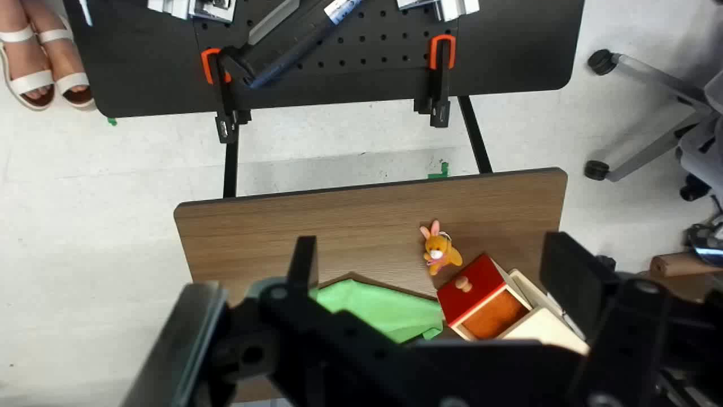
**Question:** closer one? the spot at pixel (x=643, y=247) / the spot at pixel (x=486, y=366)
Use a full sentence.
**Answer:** Of the two, the spot at pixel (x=643, y=247) and the spot at pixel (x=486, y=366), the one nearest the camera is the spot at pixel (x=486, y=366).

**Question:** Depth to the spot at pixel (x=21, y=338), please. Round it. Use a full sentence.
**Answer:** The spot at pixel (x=21, y=338) has a depth from the camera of 1.7 m.

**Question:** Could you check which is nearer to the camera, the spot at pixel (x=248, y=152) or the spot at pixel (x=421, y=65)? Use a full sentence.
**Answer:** Of the spot at pixel (x=248, y=152) and the spot at pixel (x=421, y=65), the camera is closer to the spot at pixel (x=421, y=65).

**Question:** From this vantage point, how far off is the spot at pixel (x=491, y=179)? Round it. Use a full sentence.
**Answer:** From the lens, the spot at pixel (x=491, y=179) is about 0.7 m away.

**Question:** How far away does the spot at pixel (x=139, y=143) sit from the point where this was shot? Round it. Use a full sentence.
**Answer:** The spot at pixel (x=139, y=143) has a depth from the camera of 1.3 m.

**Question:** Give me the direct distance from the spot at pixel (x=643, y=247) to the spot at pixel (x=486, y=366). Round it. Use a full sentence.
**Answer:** The distance from the spot at pixel (x=643, y=247) to the spot at pixel (x=486, y=366) is 1.8 m.

